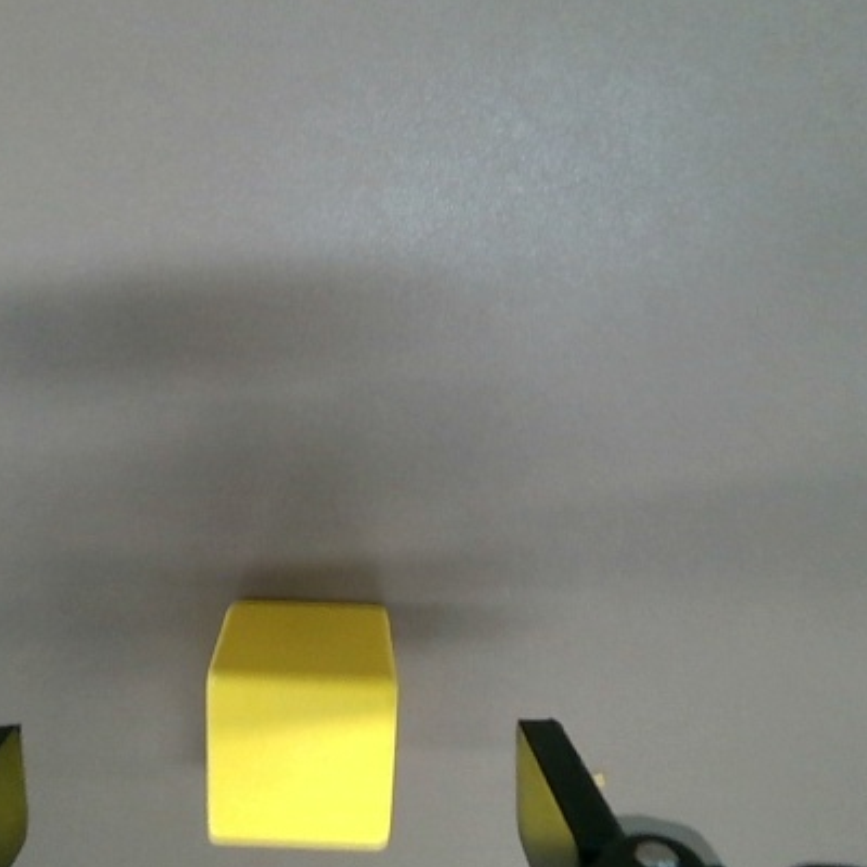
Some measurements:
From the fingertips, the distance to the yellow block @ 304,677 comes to 50 millimeters.
